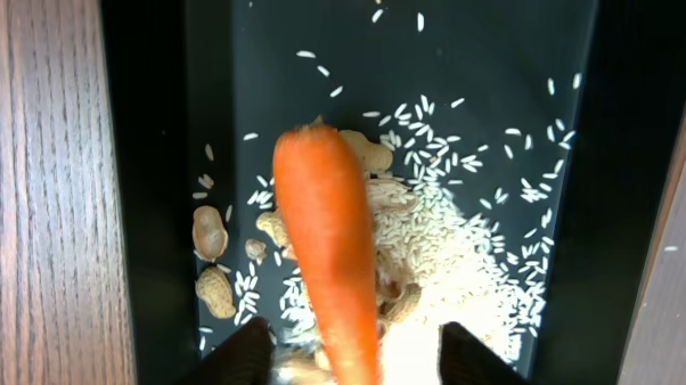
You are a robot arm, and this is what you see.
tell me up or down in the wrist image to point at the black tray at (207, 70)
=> up
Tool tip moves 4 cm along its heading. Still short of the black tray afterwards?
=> Yes.
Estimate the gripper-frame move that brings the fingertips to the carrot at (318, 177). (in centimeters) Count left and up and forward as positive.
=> 1.2, 2.6, 4.4
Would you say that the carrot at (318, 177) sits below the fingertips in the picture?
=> No.
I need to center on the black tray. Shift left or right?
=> left
